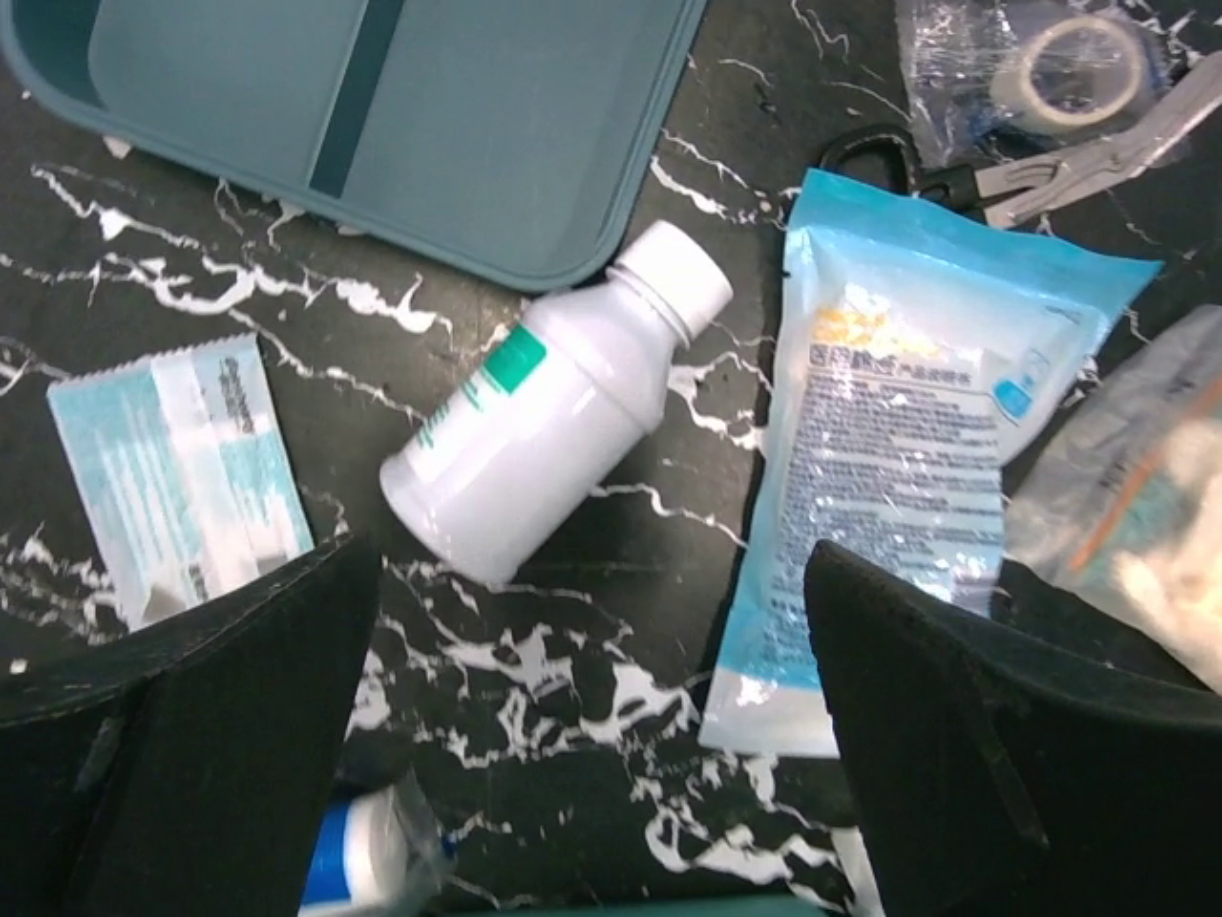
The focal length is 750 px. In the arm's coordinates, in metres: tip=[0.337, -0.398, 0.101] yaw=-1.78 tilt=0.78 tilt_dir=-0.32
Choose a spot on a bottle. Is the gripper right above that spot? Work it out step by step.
Bottle: pixel (556, 428)
Going straight down, the gripper lands at: (574, 519)
Error right in the picture ≈ -0.005 m
Error up in the picture ≈ 0.023 m
Picture right, in the arm's axes = (cos(yaw), sin(yaw)) = (cos(-1.78), sin(-1.78)) = (-0.208, -0.978)
Picture up, in the arm's axes = (-sin(yaw), cos(yaw)) = (0.978, -0.208)
Move = error right * picture right + error up * picture up = -0.005 * (-0.208, -0.978) + 0.023 * (0.978, -0.208) = (0.024, 0.000) m
Goal = tip + move = (0.337, -0.398) + (0.024, 0.000) = (0.361, -0.398) m
Length of the move = sqrt(0.024^2 + 0.000^2) = 0.024 m
Lined up (within 0.02 m)? 0.024 >= 0.02, so no
